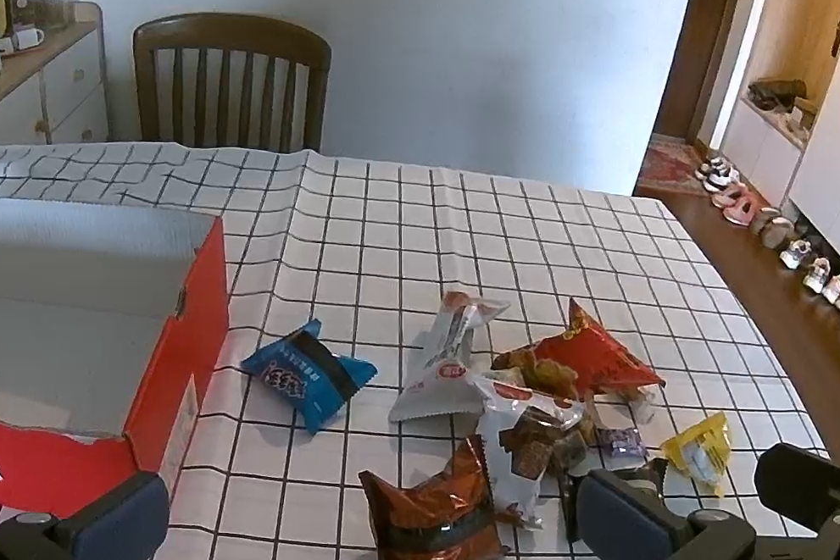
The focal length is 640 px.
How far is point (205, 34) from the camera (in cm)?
118.9
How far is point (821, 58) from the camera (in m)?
2.295
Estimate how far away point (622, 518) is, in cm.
11.1
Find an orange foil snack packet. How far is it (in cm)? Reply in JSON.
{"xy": [435, 527], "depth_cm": 32.8}
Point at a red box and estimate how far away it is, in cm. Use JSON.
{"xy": [25, 354], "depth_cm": 46.0}
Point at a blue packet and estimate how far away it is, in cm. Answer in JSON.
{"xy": [318, 381], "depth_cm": 43.7}
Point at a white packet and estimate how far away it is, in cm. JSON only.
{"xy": [435, 385], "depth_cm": 44.5}
